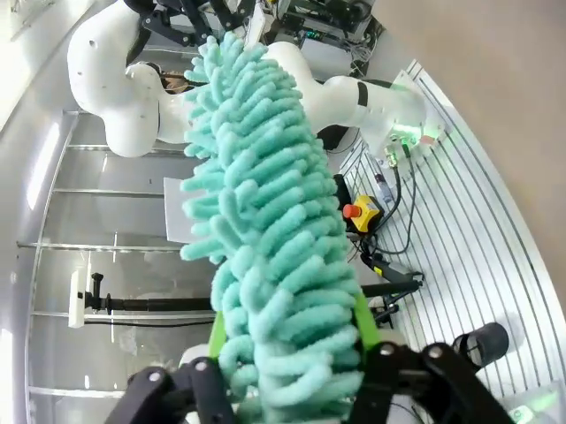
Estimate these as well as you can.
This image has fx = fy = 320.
Depth of the fluff near (265,203) from the viewer?
13.6cm
Between point (287,37) and point (401,202), how far is it?
159.2cm
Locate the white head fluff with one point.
I can't find the white head fluff in this picture.
